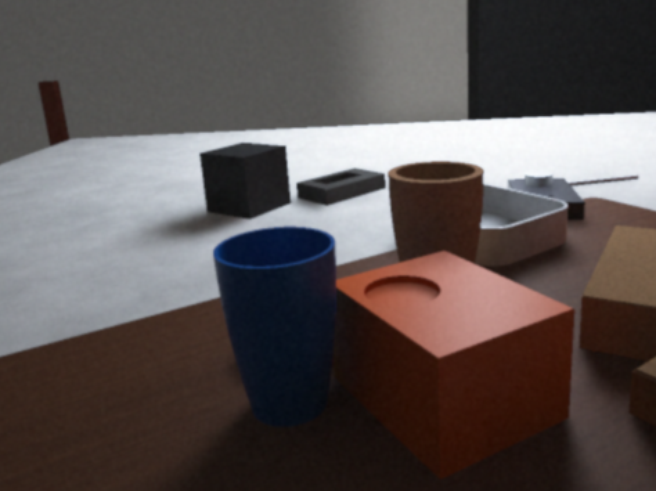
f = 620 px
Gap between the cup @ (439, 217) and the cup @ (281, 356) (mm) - 90 millimetres
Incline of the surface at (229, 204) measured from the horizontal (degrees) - 90°
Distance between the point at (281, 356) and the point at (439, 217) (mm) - 140 millimetres
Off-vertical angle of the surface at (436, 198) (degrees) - 1°
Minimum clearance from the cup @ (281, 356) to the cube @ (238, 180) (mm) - 279 millimetres
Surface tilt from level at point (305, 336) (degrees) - 84°
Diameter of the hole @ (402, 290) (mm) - 34 millimetres
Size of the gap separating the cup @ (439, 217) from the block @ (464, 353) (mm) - 37 millimetres
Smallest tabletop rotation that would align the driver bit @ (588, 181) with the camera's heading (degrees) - 83°
